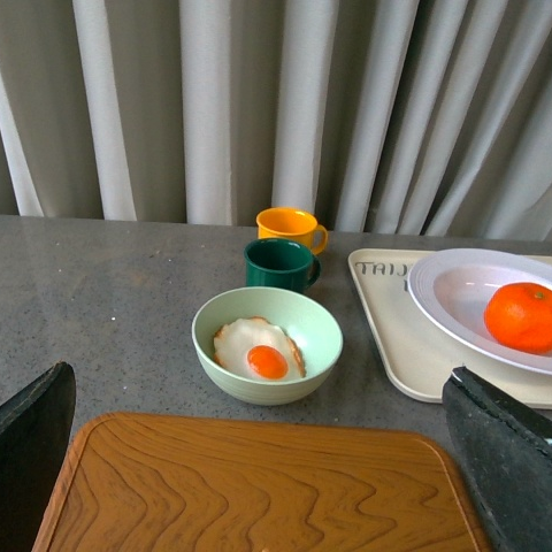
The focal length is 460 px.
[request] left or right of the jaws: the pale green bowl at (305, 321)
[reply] right
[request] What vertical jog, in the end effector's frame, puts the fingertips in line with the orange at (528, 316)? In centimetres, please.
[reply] down: 17 centimetres
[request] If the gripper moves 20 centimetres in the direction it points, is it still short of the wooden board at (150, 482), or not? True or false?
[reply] false
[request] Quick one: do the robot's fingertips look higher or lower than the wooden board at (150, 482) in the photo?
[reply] higher
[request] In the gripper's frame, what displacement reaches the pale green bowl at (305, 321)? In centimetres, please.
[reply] right: 8 centimetres, down: 18 centimetres, forward: 29 centimetres
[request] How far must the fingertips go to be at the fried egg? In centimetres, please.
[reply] around 32 centimetres
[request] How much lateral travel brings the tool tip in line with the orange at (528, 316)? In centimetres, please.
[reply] right: 29 centimetres
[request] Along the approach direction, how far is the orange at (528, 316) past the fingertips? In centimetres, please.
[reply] around 28 centimetres
